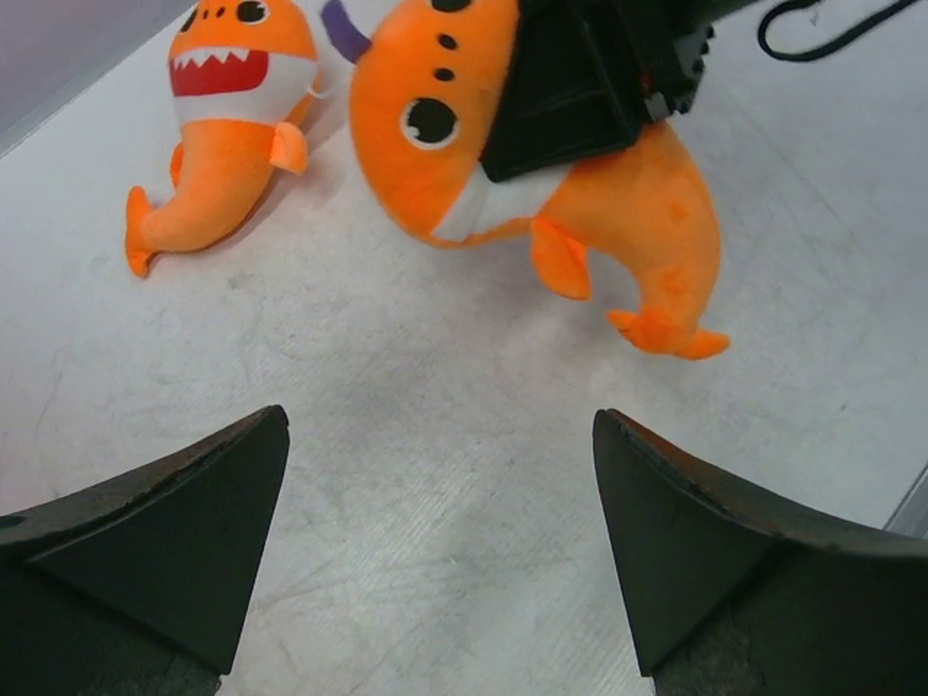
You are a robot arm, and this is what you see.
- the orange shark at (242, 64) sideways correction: left: 15.0 centimeters
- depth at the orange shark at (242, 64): 39.0 centimeters
